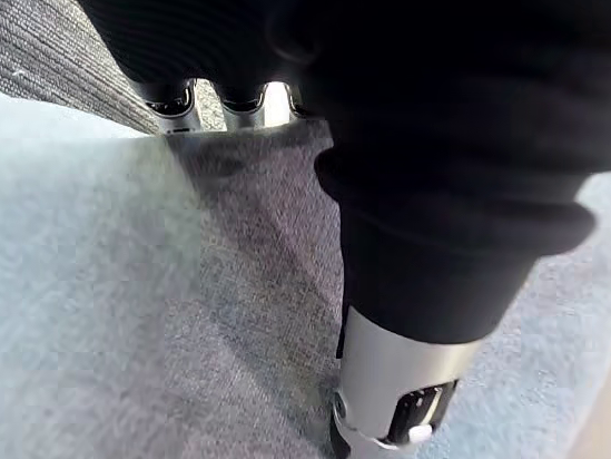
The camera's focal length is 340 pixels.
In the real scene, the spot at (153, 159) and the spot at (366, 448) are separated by 11.7 cm, point to point.
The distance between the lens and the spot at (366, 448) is 8.9 cm.
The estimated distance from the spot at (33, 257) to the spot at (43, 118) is 6.2 cm.
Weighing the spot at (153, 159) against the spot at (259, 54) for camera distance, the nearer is the spot at (259, 54).
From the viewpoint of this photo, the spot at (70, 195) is 12.7 cm away.
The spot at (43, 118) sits 14.5 cm from the camera.
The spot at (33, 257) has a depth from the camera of 12.1 cm.
